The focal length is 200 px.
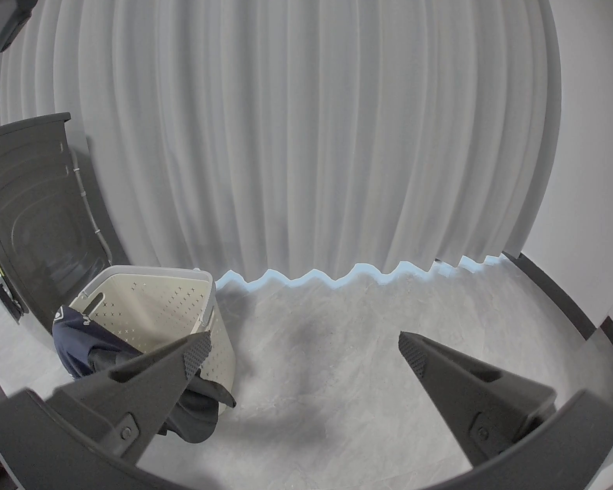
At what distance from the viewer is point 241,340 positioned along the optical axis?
674 millimetres

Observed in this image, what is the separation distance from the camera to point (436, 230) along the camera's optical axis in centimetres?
83.7

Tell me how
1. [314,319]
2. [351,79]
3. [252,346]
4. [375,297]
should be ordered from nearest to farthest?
[351,79] < [252,346] < [314,319] < [375,297]

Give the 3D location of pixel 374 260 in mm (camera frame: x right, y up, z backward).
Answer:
(321, -77, -943)

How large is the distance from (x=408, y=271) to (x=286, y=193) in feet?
2.445

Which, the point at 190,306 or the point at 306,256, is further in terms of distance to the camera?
the point at 306,256

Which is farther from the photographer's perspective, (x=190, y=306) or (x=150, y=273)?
(x=190, y=306)

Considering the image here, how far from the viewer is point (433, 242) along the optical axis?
868 mm

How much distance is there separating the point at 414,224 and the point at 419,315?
0.384 metres

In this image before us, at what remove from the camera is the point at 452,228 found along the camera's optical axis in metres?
0.870

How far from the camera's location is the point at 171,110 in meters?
0.485

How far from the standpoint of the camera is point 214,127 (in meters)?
0.594

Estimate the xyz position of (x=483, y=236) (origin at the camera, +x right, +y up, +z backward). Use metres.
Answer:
(0.963, 0.032, -0.898)

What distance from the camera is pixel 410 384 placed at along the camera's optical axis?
528mm

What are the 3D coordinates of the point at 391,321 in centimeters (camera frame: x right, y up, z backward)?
(33.4, -30.3, -74.8)

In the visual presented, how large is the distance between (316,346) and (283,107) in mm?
802

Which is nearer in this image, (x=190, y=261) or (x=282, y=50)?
(x=282, y=50)

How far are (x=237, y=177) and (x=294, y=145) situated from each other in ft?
0.711

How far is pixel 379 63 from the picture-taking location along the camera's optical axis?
0.482 m

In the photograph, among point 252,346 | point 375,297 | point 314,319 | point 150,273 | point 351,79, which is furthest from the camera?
point 375,297

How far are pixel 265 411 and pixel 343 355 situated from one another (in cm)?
30.2

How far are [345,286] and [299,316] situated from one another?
265 mm

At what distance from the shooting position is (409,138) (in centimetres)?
62.2
